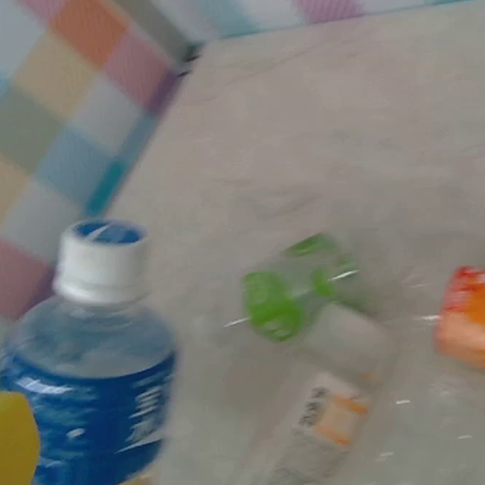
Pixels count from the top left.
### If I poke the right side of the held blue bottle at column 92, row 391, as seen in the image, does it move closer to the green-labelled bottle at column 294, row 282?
no

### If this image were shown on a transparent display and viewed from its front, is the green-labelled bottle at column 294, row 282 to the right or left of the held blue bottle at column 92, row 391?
right

